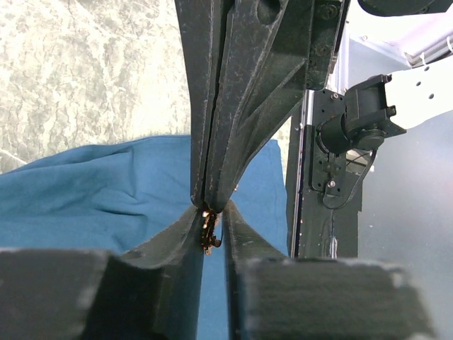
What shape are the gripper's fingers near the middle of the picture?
They are long and taper towards their tips.
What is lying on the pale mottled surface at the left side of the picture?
A blue cloth
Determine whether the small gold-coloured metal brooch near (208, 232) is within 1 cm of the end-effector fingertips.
No.
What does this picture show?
A black robotic gripper holds a small gold-coloured metal item above a blue cloth on a pale mottled surface, with another black robotic device in the background.
